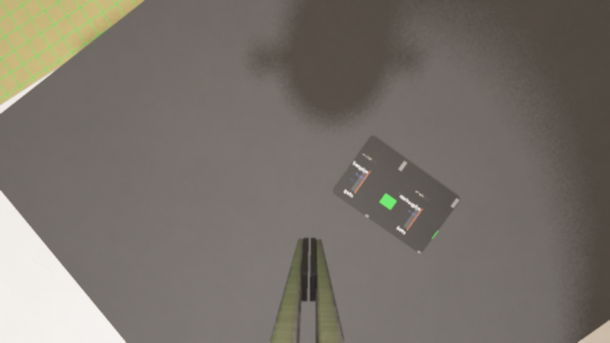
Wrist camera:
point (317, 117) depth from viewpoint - 21.9 cm.
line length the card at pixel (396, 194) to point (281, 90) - 11.9 cm.
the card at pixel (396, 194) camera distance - 22.2 cm.
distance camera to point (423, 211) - 22.3 cm.
